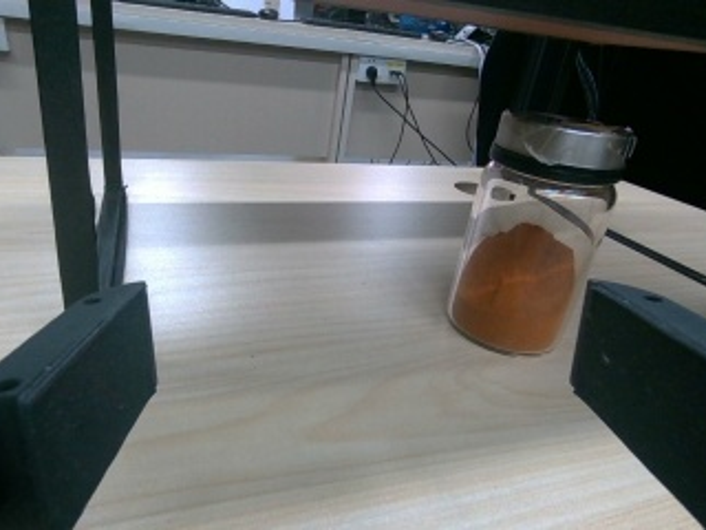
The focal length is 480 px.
[request] Quick one: the spot at pixel (457, 224) nearer the lens than the spot at pixel (294, 93)?
[reply] Yep.
[request] Quick one: the spot at pixel (219, 197) nearer the lens than the spot at pixel (501, 338)?
[reply] Nope.
[request] Quick one: the spot at pixel (490, 356) nearer the lens than the spot at pixel (340, 232)?
[reply] Yep.
[request] Range to the spot at pixel (237, 493)? (Unit: millimeters) Roughly is fine.
[reply] 155 mm.
[request] Using depth, how far is the spot at pixel (501, 338) from the spot at pixel (219, 197)? (Unit: millimeters) Roughly is fine.
[reply] 273 mm.
[request] Let me check the distance from the spot at pixel (457, 224) to the spot at pixel (490, 356). (Unit: millimeters) Roughly is fine.
[reply] 210 mm.
